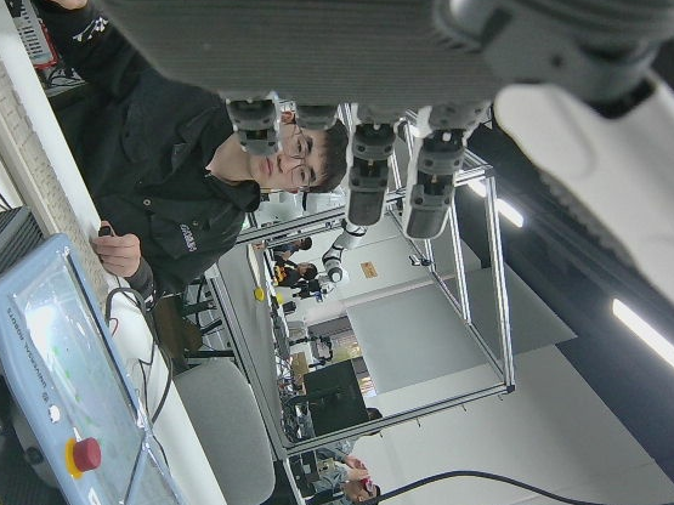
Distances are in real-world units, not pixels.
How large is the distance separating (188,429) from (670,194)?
129.8cm

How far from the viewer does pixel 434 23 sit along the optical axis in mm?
81

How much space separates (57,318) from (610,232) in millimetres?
581

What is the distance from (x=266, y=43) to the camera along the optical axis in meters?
0.088

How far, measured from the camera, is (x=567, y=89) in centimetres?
8.2

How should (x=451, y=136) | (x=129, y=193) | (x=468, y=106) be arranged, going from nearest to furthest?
1. (x=468, y=106)
2. (x=451, y=136)
3. (x=129, y=193)

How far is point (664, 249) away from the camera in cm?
9.5

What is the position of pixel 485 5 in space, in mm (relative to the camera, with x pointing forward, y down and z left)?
(75, -33, -20)

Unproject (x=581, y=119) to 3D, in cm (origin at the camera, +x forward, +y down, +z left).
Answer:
(8.6, -2.0, -3.7)

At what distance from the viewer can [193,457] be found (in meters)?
1.245

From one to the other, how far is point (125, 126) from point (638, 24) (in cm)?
121.8

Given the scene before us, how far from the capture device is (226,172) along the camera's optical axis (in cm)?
128.5

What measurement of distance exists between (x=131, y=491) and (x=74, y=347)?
0.177 m

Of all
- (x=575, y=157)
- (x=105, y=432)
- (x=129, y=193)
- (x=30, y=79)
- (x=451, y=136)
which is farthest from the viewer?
(x=129, y=193)

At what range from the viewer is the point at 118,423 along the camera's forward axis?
65.4 centimetres

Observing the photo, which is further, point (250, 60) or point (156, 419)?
point (156, 419)

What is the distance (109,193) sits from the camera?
3.964 feet

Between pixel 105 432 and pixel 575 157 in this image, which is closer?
pixel 575 157

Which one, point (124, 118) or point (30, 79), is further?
point (124, 118)

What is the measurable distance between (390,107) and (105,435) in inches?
23.90

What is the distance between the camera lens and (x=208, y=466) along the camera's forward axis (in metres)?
1.336

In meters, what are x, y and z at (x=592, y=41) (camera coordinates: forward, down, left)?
(0.073, -0.027, -0.033)

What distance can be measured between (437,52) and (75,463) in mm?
540
